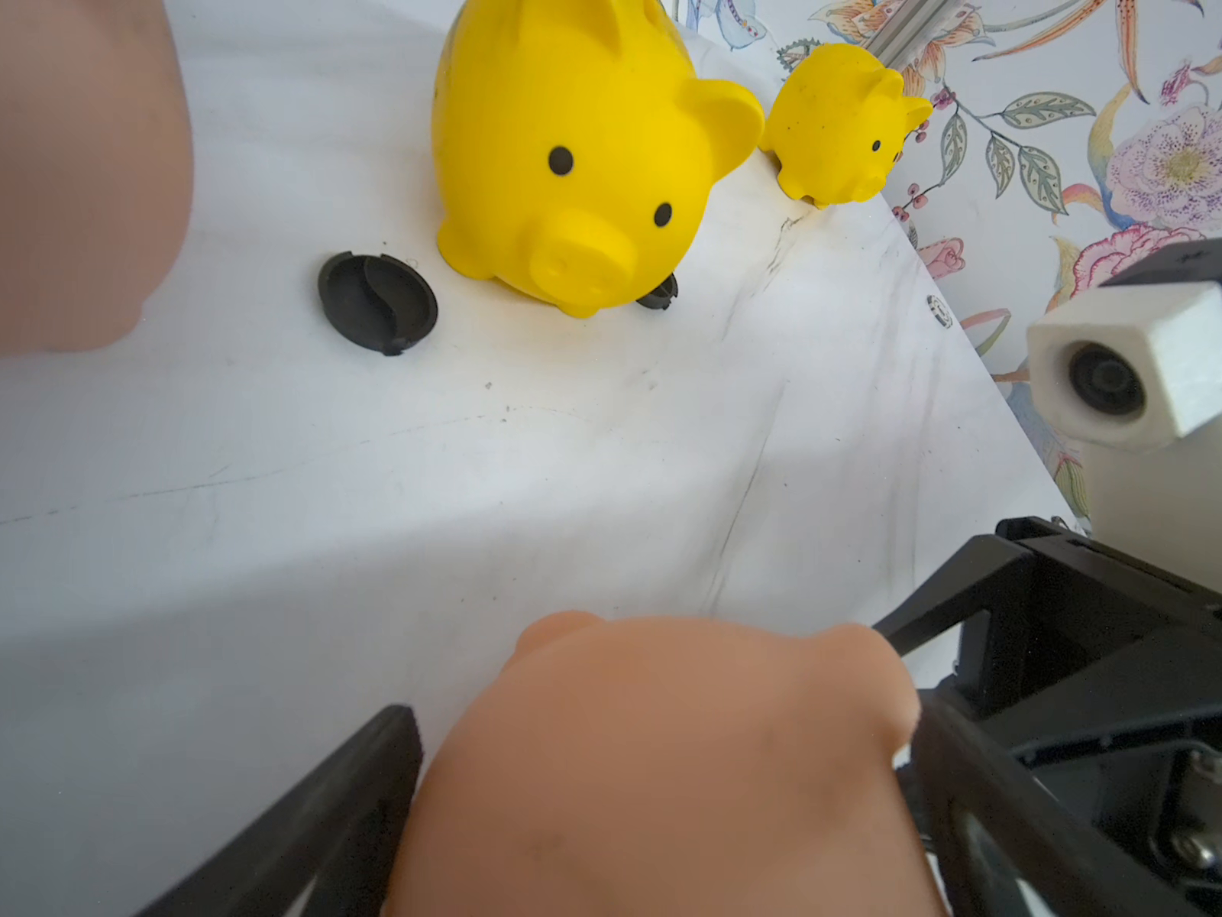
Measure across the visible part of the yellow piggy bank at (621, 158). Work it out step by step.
Physical size ≈ 10.2 cm
Endpoints: (434, 158), (745, 158)
Size in the image = 745 - 434 = 311 px
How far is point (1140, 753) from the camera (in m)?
0.098
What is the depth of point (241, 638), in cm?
12.1
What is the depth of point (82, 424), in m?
0.121
